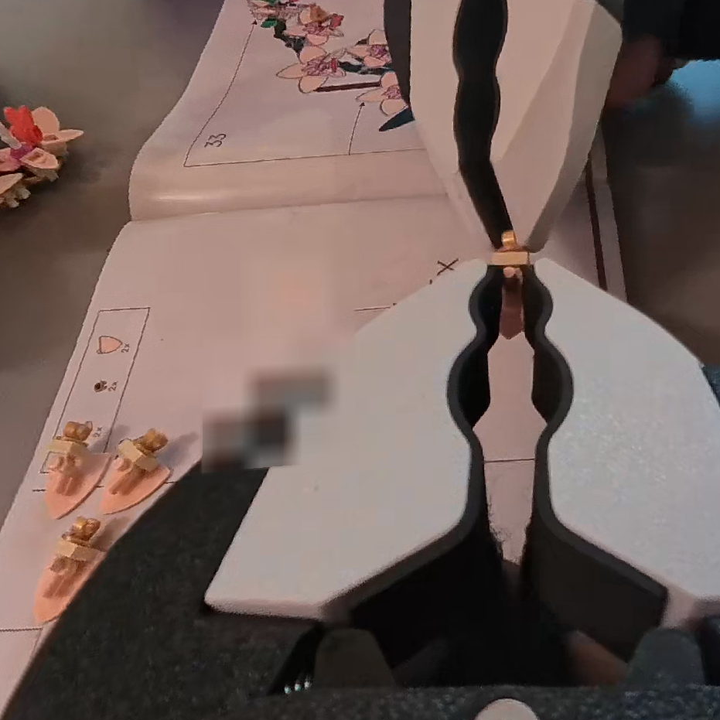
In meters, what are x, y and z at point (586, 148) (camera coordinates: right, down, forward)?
(0.052, -0.049, 0.130)

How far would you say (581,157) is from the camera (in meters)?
0.13

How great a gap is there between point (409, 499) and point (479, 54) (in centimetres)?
12.6

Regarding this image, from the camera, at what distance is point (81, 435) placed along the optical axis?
0.663 ft

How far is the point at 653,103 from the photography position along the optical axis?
21.3 centimetres

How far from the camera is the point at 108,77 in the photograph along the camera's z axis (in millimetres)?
312

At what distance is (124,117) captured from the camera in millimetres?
293

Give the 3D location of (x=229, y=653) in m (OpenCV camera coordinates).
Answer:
(-0.011, 0.027, 0.067)

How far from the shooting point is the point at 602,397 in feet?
0.28

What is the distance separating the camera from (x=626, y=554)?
0.212 ft

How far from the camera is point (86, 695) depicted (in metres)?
0.07

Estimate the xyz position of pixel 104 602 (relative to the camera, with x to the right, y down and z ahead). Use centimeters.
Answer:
(-2.4, 2.4, 7.5)

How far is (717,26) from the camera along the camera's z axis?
13.8 centimetres
